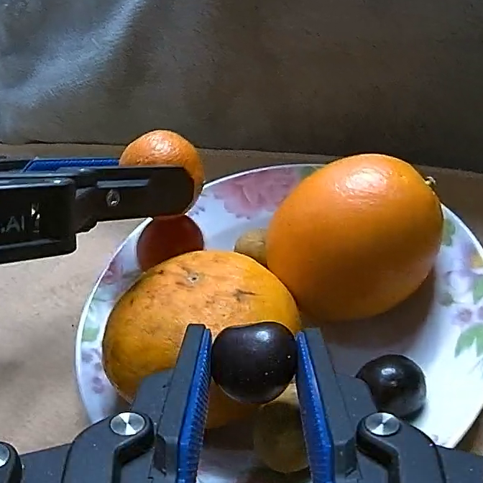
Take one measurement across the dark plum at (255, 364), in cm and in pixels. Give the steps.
Real size ≈ 2.2 cm
Edge pixels: (255, 323), (255, 405)
Size in pixels = 405 - 323 = 82 px
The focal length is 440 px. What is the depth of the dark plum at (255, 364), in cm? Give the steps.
Depth = focal length * real size / size in pixels = 440 * 2.2 / 82 = 11.8 cm
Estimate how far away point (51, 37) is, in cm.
27.1
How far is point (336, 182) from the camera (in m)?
0.165
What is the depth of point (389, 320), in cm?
18.2
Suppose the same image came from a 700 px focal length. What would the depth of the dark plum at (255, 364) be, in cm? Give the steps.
Depth = focal length * real size / size in pixels = 700 * 2.2 / 82 = 18.8 cm
